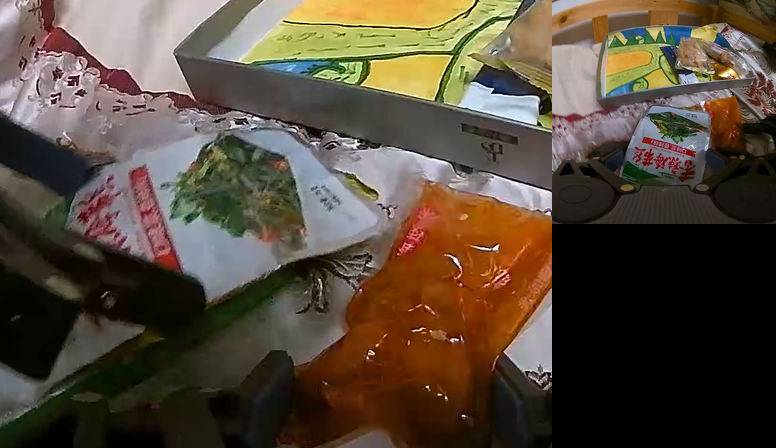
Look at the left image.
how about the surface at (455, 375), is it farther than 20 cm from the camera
No.
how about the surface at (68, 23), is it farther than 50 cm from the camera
No.
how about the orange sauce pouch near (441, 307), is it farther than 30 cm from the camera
No.
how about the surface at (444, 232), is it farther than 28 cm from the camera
No.
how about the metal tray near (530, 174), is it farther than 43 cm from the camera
No.
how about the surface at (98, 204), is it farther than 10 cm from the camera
Yes.
